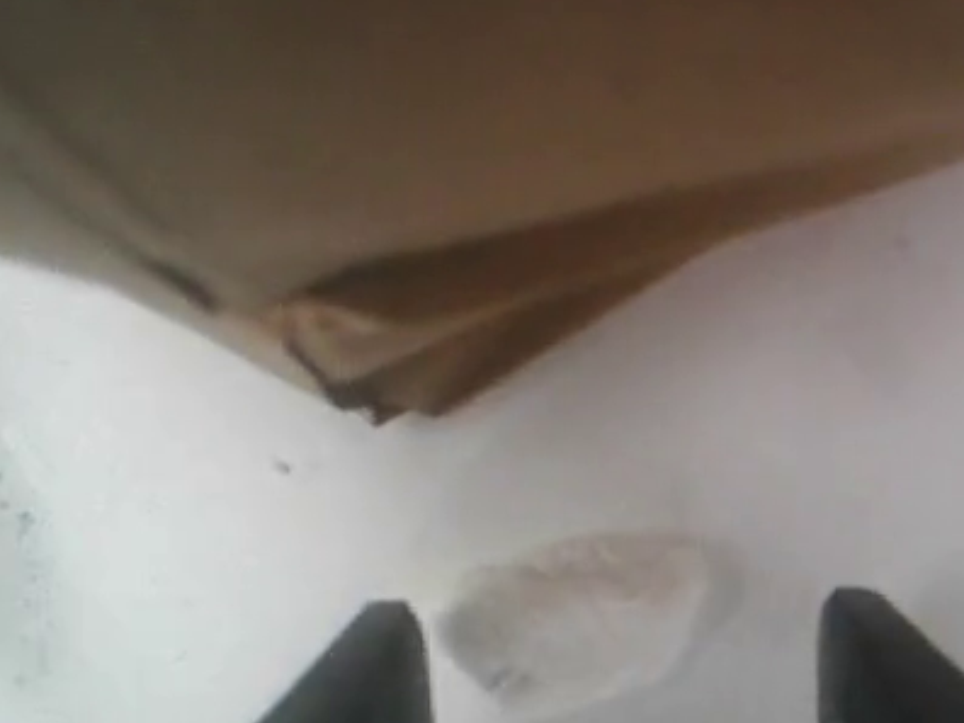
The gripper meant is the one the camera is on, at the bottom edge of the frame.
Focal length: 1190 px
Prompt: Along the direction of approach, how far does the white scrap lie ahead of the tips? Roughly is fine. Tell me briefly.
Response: That'd be 0.02 metres.

